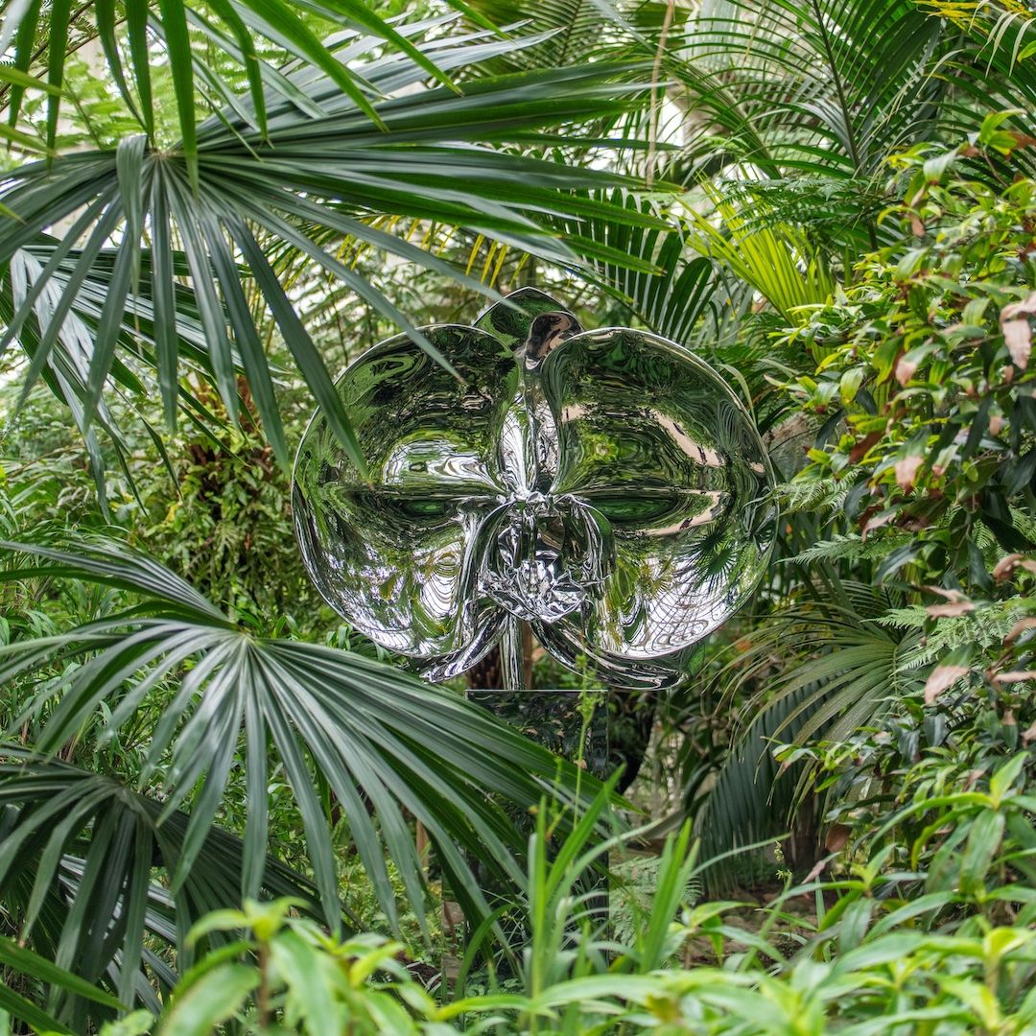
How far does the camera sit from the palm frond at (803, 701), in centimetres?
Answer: about 413.8 centimetres
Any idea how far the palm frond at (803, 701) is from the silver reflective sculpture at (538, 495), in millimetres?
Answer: about 1045 millimetres
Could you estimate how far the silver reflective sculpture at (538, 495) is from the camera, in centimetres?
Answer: about 350.7 centimetres
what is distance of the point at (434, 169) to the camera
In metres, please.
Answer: about 3.091 metres
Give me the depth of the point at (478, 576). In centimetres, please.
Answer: about 350.6 centimetres
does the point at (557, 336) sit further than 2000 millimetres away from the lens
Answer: yes
